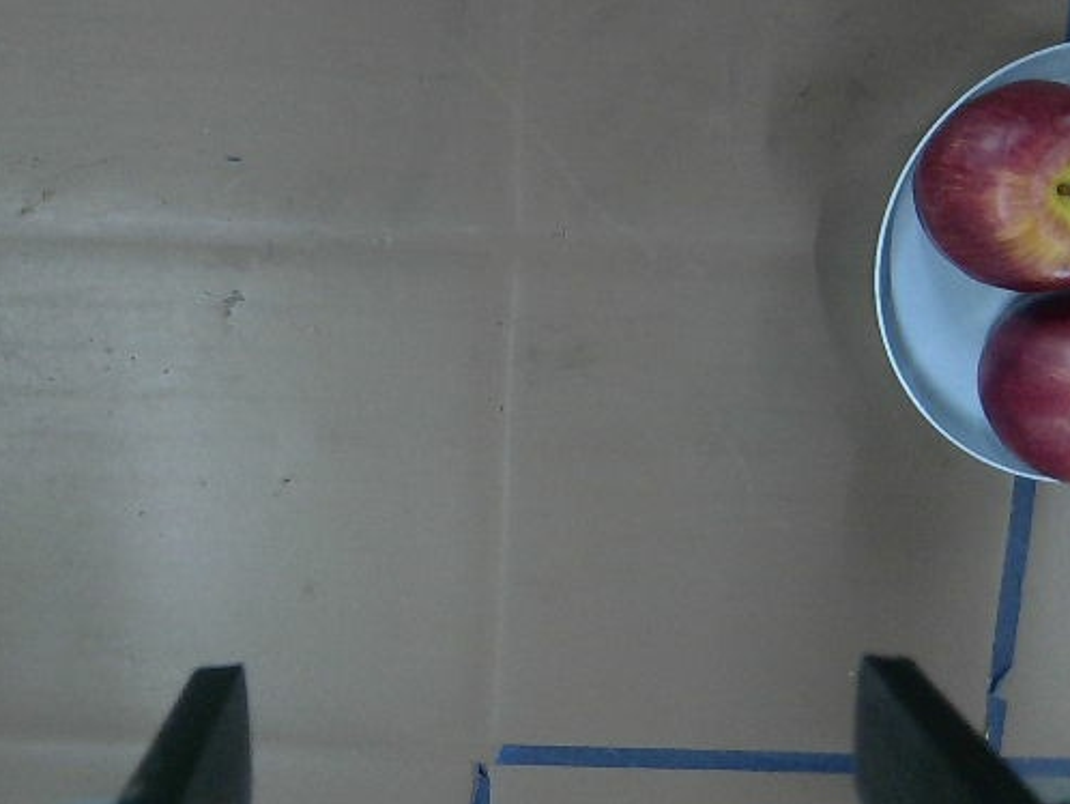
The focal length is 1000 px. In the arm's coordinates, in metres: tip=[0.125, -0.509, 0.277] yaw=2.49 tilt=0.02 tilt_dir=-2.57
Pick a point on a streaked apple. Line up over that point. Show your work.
Streaked apple: at (1034, 183)
Going straight down, the gripper lands at: (502, 403)
Gap right in the image ≈ 0.189 m
Gap up in the image ≈ 0.087 m
Image right, in the arm's axes = (cos(yaw), sin(yaw)) = (cos(2.49), sin(2.49)) = (-0.795, 0.606)
Image up, in the arm's axes = (-sin(yaw), cos(yaw)) = (-0.606, -0.795)
Move = gap right × image right + gap up × image up = 0.189 × (-0.795, 0.606) + 0.087 × (-0.606, -0.795) = (-0.203, 0.045) m
Goal = tip + move = (0.125, -0.509) + (-0.203, 0.045) = (-0.078, -0.464) m
Length of the move = √((-0.203)² + 0.045²) = 0.208 m
Lined up already (within 0.02 m)? 0.208 ≥ 0.02, so no
